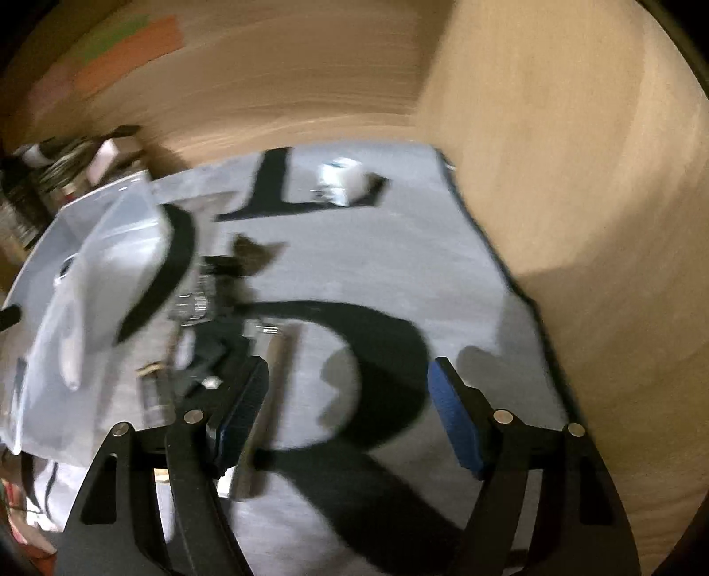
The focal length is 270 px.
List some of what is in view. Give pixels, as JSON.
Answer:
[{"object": "bin", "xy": [111, 248]}]

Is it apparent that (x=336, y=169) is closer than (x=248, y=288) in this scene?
No

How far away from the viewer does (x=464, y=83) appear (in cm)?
17.6

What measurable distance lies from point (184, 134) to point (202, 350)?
1.152 ft

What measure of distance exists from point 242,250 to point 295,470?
0.496ft

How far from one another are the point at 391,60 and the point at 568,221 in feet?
1.031

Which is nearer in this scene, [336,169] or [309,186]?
[336,169]

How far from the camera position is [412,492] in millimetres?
105

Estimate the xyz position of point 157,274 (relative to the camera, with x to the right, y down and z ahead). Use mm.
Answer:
(-172, -18, 205)

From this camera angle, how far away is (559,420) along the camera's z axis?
0.105m

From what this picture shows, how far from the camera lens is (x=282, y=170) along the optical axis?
289mm

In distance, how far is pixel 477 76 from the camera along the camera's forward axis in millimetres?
153

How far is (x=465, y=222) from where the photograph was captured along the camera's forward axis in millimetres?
218

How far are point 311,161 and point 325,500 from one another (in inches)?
12.54

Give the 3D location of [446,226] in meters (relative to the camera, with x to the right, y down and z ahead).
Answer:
(0.084, -0.057, 0.217)

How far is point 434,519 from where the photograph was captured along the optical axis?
94 mm

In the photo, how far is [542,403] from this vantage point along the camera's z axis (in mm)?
114

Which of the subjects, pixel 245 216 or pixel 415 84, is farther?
pixel 415 84
